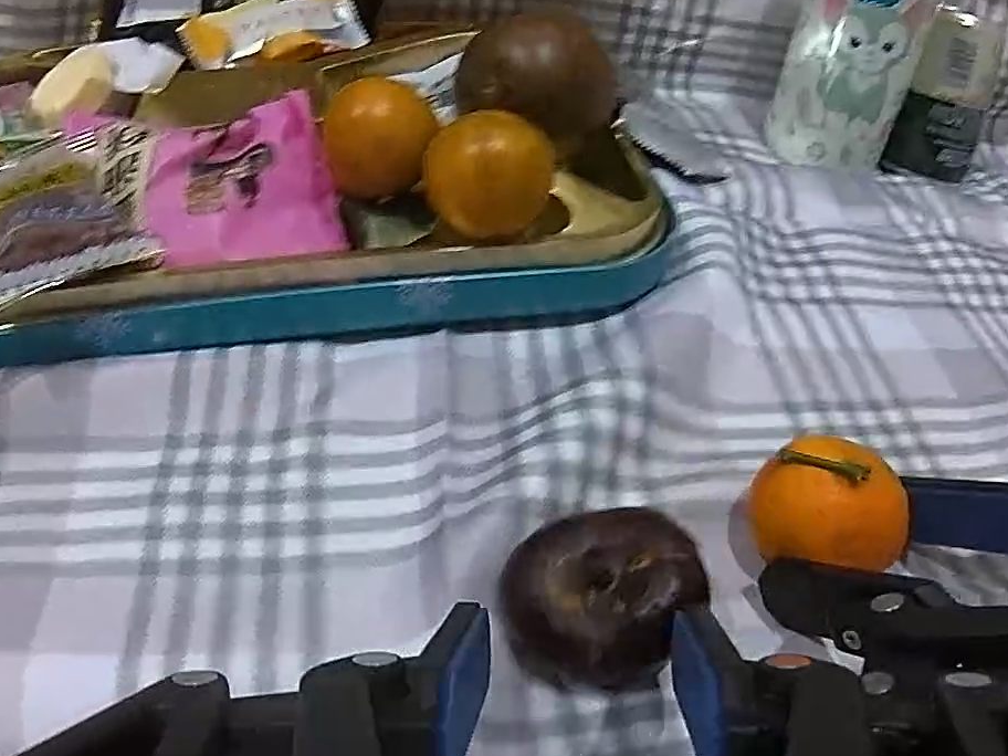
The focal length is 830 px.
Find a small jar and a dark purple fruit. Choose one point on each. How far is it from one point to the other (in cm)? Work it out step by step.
Small jar: at (940, 97), depth ≈ 37.2 cm
Dark purple fruit: at (602, 594), depth ≈ 16.8 cm
Offset across the image ≈ 27.1 cm
Depth offset = 37.2 - 16.8 = 20.4 cm
Straight-line distance = √(offset across the image² + depth offset²) = √(27.1² + 20.4²) = 33.9 cm
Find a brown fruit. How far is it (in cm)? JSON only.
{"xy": [538, 75], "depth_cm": 26.4}
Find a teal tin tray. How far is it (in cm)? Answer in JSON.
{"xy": [315, 324], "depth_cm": 23.4}
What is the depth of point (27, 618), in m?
0.162
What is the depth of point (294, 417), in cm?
22.0
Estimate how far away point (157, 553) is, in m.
0.183
